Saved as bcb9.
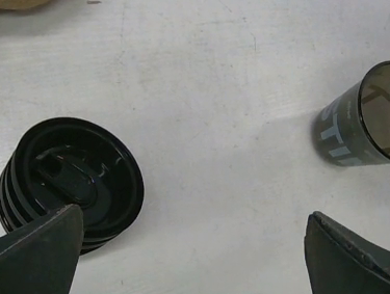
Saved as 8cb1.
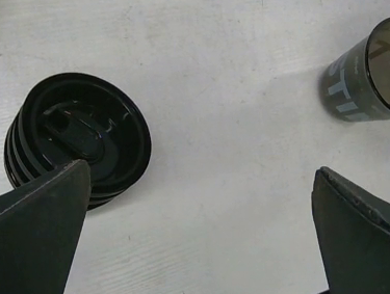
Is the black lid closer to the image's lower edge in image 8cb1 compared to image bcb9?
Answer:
no
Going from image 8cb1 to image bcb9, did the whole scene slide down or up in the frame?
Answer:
down
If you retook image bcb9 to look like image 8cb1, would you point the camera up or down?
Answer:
down
